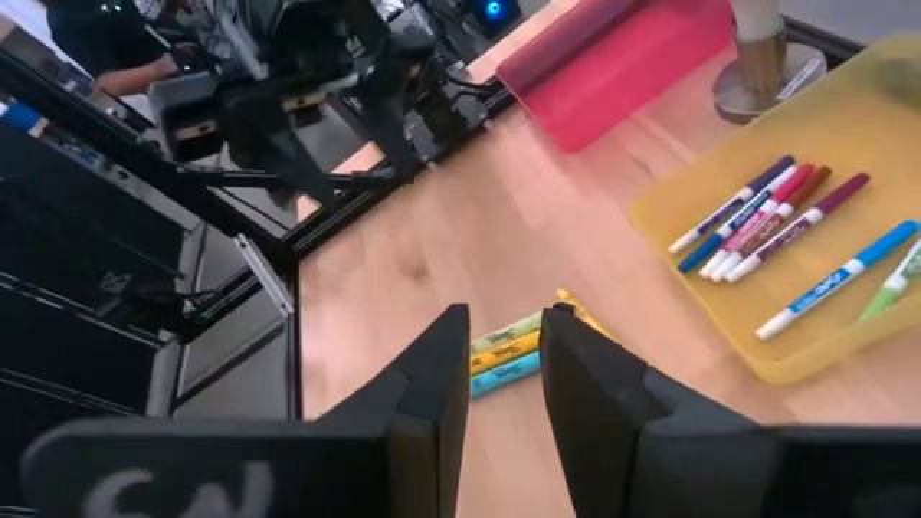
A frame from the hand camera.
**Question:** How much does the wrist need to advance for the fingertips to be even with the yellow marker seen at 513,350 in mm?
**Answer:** 305 mm

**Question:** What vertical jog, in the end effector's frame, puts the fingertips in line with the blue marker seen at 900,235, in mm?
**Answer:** Down 46 mm

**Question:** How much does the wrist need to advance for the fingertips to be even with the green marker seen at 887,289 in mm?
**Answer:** 200 mm

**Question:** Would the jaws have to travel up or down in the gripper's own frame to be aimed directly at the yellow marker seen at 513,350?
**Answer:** Down

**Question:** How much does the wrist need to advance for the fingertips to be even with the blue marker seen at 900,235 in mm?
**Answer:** 226 mm

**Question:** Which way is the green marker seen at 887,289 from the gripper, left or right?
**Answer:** Right

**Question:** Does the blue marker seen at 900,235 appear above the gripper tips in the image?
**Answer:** Yes

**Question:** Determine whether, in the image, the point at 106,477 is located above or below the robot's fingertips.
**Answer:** Below

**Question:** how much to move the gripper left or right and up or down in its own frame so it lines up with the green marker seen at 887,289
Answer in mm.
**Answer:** Right 294 mm / down 78 mm

